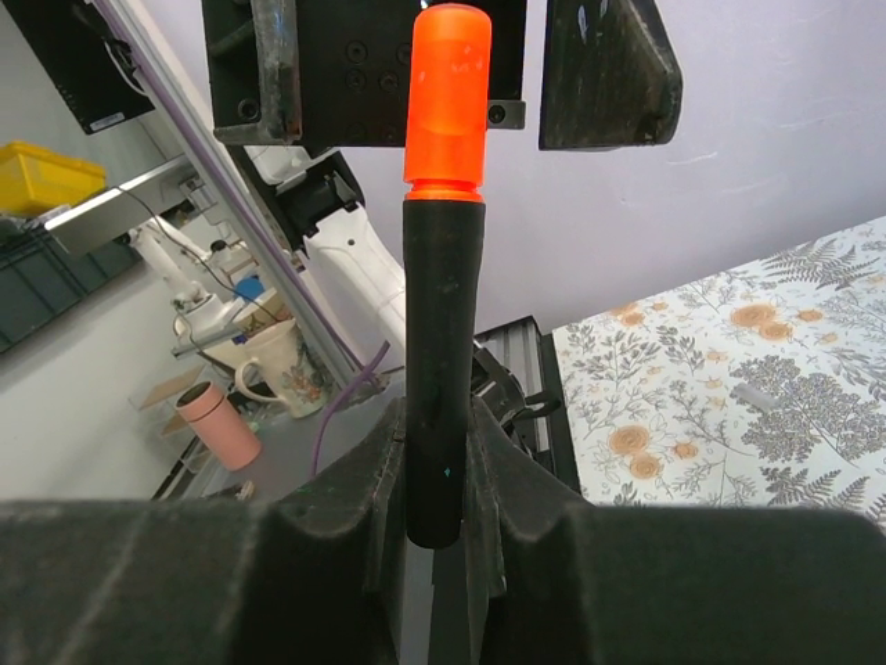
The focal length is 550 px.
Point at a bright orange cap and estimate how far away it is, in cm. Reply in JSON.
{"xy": [453, 33], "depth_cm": 9.8}
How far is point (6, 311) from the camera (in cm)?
203.1
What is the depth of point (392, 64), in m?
0.163
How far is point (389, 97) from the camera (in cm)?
16.6
